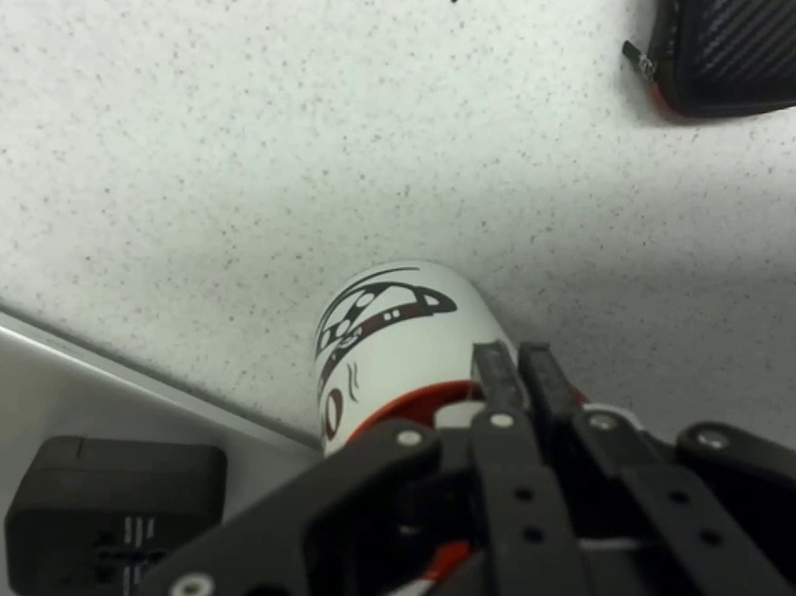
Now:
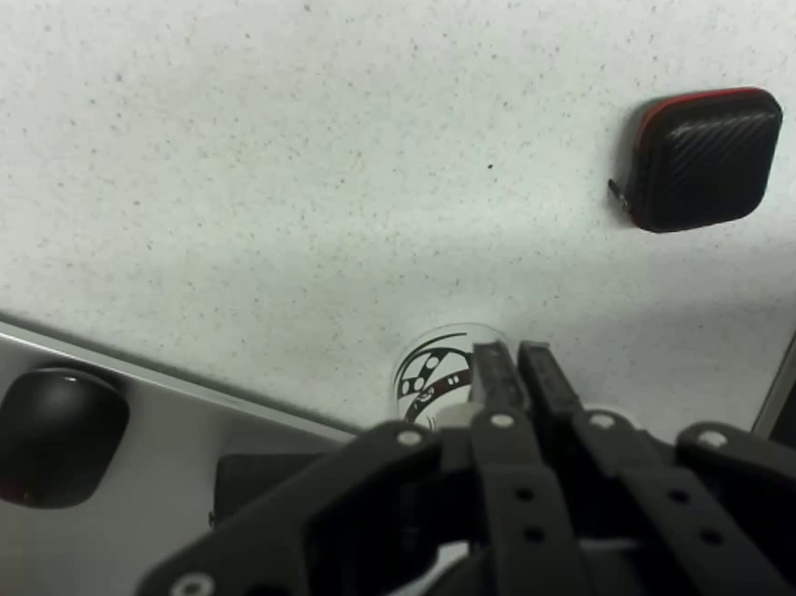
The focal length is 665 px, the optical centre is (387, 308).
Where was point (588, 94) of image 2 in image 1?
out of view
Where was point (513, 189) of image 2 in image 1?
[487, 43]
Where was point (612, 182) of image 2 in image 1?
[628, 45]
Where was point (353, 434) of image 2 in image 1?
[258, 428]
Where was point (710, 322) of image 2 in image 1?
[759, 291]
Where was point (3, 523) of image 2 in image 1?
out of view
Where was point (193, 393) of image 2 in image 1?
[1, 328]
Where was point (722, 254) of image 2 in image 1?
[777, 184]
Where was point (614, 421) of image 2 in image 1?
on the gripper
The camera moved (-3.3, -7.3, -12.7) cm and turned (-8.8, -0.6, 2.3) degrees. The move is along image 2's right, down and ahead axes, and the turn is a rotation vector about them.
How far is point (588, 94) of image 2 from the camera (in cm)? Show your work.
In image 1: out of view, so can't triangulate
Estimated depth ≈ 33.3 cm
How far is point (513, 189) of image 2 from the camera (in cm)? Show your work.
In image 1: (487, 43)
Lens distortion: small
With the camera's turn undone = (487, 43) rotated by (8.8, 0.6, -2.3) degrees = (489, -89)
Shift in y = -89 − 189 = -278 px
Pixels from centre = -89 − 308 = -397 px
Depth = (focal length × move down − pixels from centre × move ahead) / shift = (665 × (-7.3) − (-397) × (-12.7)) / (-278) = (-4854.5 − 5041.9) / (-278) = -9896.4 / (-278) = 35.6 cm
